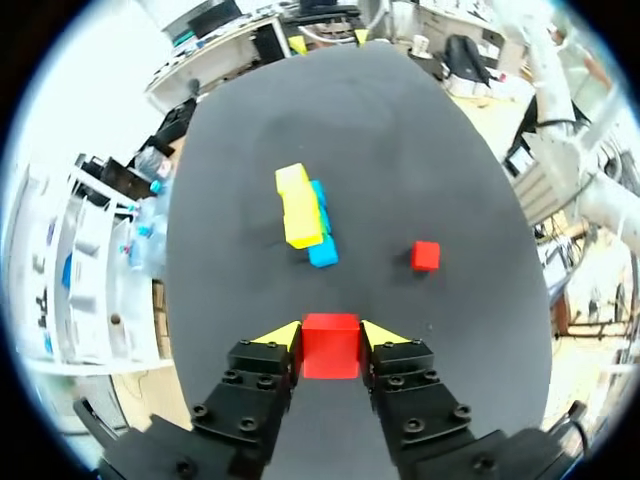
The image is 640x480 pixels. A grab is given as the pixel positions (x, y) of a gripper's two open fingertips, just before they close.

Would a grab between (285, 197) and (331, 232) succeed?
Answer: No

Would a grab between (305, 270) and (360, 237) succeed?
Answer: No

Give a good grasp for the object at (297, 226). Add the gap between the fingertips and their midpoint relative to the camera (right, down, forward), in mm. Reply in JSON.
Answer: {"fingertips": [[278, 228], [330, 188]], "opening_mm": 78, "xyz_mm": [-30, -43, 243]}

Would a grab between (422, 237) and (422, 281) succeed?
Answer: Yes

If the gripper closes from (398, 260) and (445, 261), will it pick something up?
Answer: Yes

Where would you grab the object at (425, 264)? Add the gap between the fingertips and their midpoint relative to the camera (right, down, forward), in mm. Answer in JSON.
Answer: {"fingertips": [[403, 256], [441, 261]], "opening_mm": 53, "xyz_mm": [120, 19, 254]}

